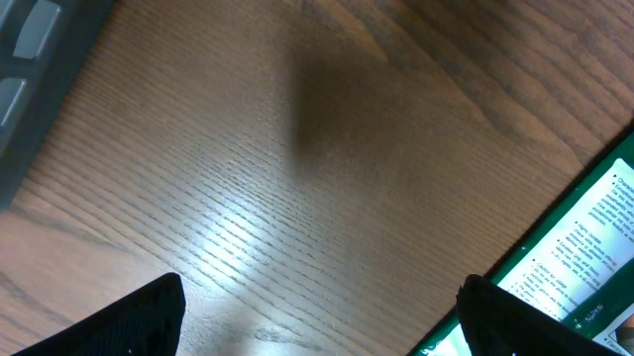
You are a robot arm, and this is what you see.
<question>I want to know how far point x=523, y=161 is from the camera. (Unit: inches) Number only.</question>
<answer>8.0</answer>
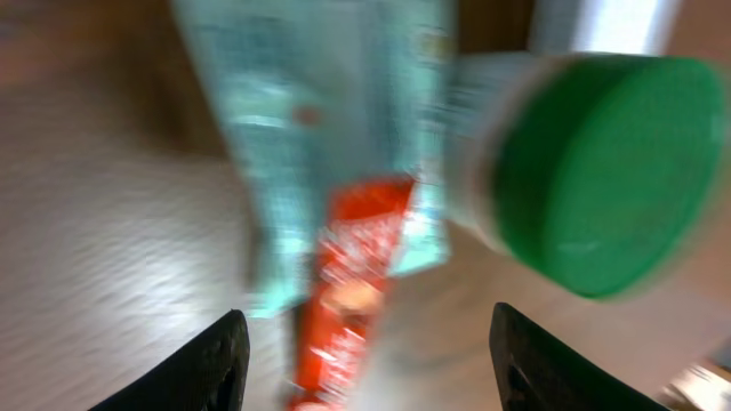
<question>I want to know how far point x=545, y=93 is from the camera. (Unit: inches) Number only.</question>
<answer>3.8</answer>
